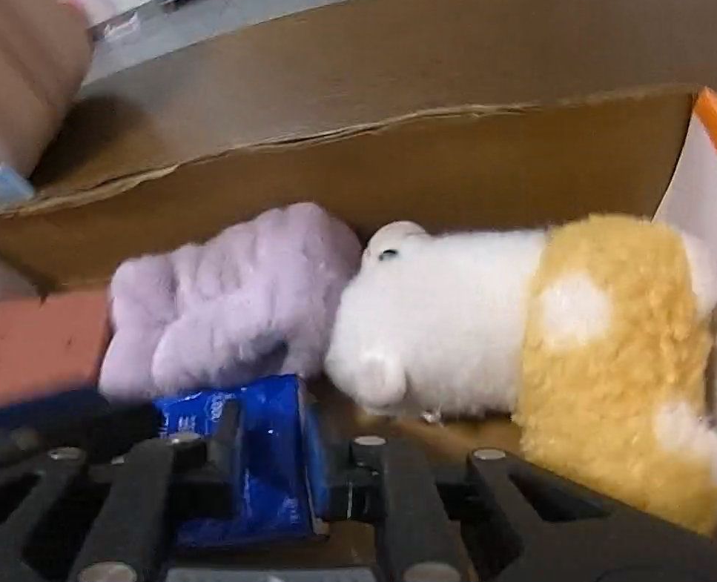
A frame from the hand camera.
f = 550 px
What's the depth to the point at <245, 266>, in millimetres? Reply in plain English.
The point at <245, 266> has a depth from the camera of 178 mm.
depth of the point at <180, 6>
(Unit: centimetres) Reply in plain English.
The depth of the point at <180, 6> is 233.9 cm.
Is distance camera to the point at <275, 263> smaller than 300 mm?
Yep
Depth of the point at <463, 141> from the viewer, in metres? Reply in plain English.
Relative to the camera, the point at <463, 141> sits at a depth of 0.164 m.
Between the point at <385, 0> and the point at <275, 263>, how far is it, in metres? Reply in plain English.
The Euclidean distance from the point at <275, 263> to the point at <385, 0> measures 0.251 m.
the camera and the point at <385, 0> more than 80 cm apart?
Nope
